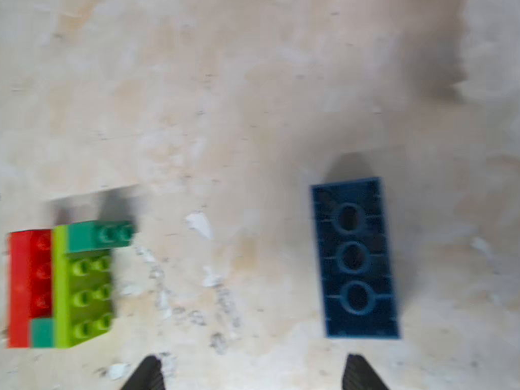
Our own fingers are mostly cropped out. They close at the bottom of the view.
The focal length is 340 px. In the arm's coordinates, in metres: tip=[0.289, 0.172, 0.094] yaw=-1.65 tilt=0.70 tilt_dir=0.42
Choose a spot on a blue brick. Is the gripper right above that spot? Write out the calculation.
Blue brick: pixel (354, 258)
Where the gripper would land: (307, 309)
Error right in the picture ≈ 0.025 m
Error up in the picture ≈ 0.026 m
Picture right, in the arm's axes = (cos(yaw), sin(yaw)) = (cos(-1.65), sin(-1.65)) = (-0.079, -0.997)
Picture up, in the arm's axes = (-sin(yaw), cos(yaw)) = (0.997, -0.079)
Move = error right × picture right + error up × picture up = 0.025 × (-0.079, -0.997) + 0.026 × (0.997, -0.079) = (0.024, -0.027) m
New position = tip + move = (0.289, 0.172) + (0.024, -0.027) = (0.313, 0.145) m
Distance to move = √(0.024² + (-0.027)²) = 0.036 m
Lined up (within 0.02 m)? 0.036 ≥ 0.02, so no
